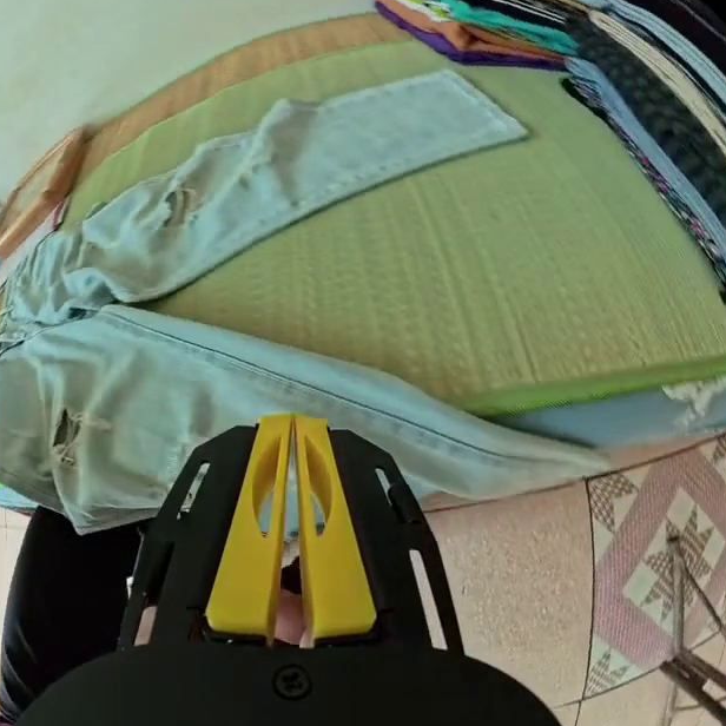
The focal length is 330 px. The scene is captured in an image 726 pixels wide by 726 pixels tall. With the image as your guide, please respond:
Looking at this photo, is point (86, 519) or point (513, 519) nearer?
point (86, 519)

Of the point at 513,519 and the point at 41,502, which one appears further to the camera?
the point at 513,519

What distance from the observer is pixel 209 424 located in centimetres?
29.0

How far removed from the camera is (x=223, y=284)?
36.1 cm

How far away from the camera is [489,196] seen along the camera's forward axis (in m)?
0.34

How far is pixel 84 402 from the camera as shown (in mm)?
319

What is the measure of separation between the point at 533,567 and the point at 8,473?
114.0cm

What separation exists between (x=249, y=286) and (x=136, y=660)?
1.181ft

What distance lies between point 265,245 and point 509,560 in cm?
86.4

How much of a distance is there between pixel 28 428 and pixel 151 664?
21.82 inches

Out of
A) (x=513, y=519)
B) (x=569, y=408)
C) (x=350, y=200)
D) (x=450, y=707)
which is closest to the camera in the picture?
(x=450, y=707)

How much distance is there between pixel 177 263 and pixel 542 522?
94.5 cm

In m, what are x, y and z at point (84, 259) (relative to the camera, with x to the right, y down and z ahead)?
(-0.472, -0.210, 0.441)

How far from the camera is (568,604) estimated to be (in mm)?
645

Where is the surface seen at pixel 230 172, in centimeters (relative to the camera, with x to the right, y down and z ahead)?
(-17.9, -29.1, 43.2)

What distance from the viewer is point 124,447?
0.969ft

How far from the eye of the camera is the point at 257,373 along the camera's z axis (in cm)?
29.6

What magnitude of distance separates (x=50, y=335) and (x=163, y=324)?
256 millimetres

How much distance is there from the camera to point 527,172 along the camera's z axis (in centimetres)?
35.1

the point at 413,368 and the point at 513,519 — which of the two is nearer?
the point at 413,368

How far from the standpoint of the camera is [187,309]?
358mm

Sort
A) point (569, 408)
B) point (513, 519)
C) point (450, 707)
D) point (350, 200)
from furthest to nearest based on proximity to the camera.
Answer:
point (513, 519) > point (350, 200) > point (569, 408) > point (450, 707)

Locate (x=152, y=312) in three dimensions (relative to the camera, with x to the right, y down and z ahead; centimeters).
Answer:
(-23.8, -6.7, 33.3)
